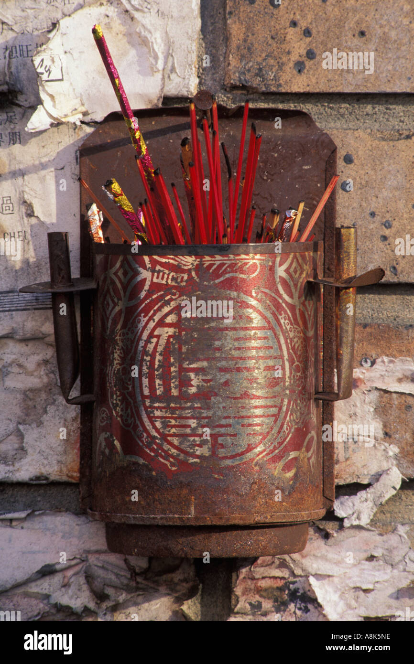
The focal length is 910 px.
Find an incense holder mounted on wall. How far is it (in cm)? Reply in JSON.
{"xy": [208, 353], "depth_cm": 33.6}
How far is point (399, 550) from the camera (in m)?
0.394
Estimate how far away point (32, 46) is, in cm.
39.4
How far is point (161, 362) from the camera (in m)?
0.339
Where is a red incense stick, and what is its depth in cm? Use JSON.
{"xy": [216, 152], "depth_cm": 35.2}
